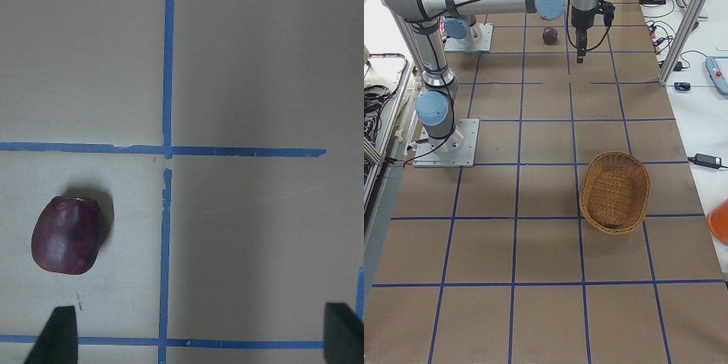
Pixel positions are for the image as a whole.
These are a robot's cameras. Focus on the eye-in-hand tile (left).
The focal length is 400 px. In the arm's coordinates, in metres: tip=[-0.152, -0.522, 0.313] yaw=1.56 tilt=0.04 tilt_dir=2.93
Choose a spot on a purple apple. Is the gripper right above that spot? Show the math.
Purple apple: pixel (66, 236)
Going straight down, the gripper lands at: (177, 196)
Offset right in the picture ≈ -0.118 m
Offset up in the picture ≈ -0.031 m
Picture right, in the arm's axes = (cos(yaw), sin(yaw)) = (cos(1.56), sin(1.56)) = (0.011, 1.000)
Picture up, in the arm's axes = (-sin(yaw), cos(yaw)) = (-1.000, 0.011)
Move = offset right × picture right + offset up × picture up = -0.118 × (0.011, 1.000) + (-0.031) × (-1.000, 0.011) = (0.030, -0.118) m
New position = tip + move = (-0.152, -0.522) + (0.030, -0.118) = (-0.122, -0.640) m
Length of the move = √(0.030² + (-0.118)²) = 0.122 m
Lined up (within 0.02 m)? 0.122 ≥ 0.02, so no
